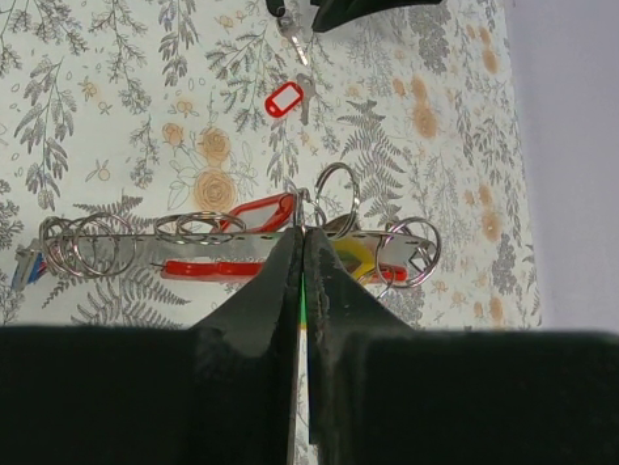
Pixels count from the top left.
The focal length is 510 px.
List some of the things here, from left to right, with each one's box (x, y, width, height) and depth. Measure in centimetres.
- red key tag: [264, 81, 40, 37], 48.9 cm
- silver key: [296, 73, 21, 53], 51.5 cm

